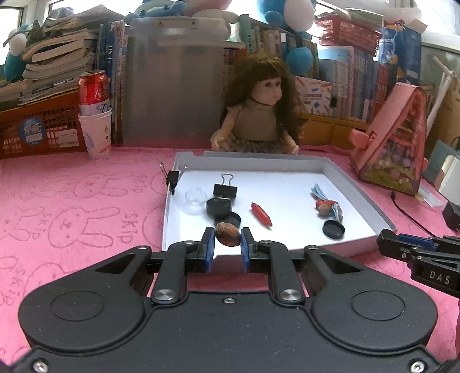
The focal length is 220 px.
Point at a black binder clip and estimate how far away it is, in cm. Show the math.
Pixel: (222, 190)
Opposite edges: (216, 183), (237, 187)
Span in pixels = √((237 - 216)² + (187 - 183)²) = 21 px
Actual span ≈ 3.0 cm
Depth = focal length · actual span / span in pixels = 220 · 3.0 / 21 = 31.4 cm
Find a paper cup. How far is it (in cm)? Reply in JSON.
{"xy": [95, 126], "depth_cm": 36.1}
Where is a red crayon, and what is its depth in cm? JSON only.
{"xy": [258, 211], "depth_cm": 28.4}
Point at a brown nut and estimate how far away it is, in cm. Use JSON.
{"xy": [227, 233], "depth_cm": 14.8}
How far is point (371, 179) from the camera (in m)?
0.410
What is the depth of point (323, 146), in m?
0.555
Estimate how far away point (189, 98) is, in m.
0.460
